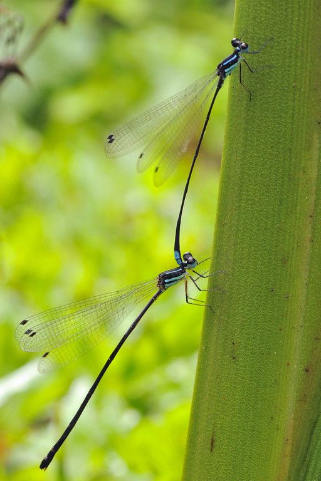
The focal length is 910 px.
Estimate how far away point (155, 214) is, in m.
0.202
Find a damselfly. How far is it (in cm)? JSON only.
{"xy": [94, 327], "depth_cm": 15.7}
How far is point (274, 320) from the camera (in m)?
0.105
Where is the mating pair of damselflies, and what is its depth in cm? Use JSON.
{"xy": [113, 307], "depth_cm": 15.8}
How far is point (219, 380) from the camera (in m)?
0.106
